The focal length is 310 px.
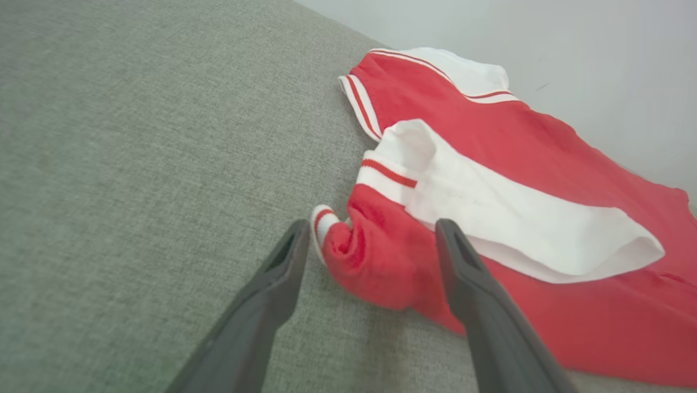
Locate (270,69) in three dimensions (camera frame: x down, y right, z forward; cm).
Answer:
(-7.7, -4.7, 19.6)

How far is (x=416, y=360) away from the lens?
11.0 centimetres

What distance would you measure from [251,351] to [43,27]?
20.0cm

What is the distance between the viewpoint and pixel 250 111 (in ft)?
0.538

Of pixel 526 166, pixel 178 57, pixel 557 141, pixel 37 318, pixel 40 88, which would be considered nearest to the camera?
pixel 37 318

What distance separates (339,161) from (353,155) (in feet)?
0.036

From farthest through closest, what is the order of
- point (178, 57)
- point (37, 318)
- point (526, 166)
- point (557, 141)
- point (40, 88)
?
1. point (557, 141)
2. point (526, 166)
3. point (178, 57)
4. point (40, 88)
5. point (37, 318)

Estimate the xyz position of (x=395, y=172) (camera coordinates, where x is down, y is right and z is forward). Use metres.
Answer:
(-0.011, 0.023, 0.145)

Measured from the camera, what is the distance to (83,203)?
0.359 feet

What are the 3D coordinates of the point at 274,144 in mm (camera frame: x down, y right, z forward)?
(-25, -35, 154)

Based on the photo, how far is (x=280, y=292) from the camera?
8.0 cm

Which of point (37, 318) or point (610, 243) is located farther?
point (610, 243)

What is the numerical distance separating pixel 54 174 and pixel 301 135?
3.90 inches

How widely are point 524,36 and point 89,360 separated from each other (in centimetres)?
57.0

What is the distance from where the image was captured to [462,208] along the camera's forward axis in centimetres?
13.9

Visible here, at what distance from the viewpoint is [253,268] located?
113 mm

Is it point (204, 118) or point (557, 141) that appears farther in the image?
point (557, 141)

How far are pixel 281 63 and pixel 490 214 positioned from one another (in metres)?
0.158

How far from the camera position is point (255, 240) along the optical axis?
0.120m

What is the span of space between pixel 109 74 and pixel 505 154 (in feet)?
0.804

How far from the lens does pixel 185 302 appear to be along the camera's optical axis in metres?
0.100

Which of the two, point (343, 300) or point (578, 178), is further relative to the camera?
point (578, 178)

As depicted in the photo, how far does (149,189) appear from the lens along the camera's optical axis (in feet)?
0.393
